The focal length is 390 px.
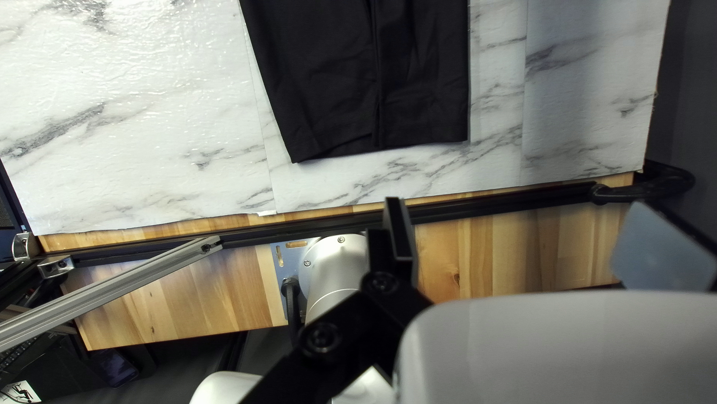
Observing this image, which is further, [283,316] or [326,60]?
[283,316]

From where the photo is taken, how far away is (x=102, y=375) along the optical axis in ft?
2.684

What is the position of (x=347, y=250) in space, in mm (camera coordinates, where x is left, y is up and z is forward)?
(-1, -55, 472)

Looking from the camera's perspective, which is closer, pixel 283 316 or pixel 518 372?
pixel 518 372

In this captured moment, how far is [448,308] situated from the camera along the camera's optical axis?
0.257 ft

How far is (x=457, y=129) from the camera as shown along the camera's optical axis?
0.454 metres

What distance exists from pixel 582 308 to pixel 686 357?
0.016 metres

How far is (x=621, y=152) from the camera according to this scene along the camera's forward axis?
1.584 ft

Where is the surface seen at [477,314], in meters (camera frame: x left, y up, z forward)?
(-0.025, -0.021, 0.076)

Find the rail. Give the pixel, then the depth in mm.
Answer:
[486,206], 497 mm

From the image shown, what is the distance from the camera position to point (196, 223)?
0.501m

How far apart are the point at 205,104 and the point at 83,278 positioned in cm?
29.1

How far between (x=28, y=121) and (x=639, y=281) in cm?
57.0

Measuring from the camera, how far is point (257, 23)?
0.413 metres

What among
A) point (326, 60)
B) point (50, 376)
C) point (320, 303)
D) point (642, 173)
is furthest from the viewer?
point (50, 376)

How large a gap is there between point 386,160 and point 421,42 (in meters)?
0.135

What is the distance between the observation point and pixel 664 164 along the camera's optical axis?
51.4 centimetres

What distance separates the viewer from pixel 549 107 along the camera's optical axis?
0.461m
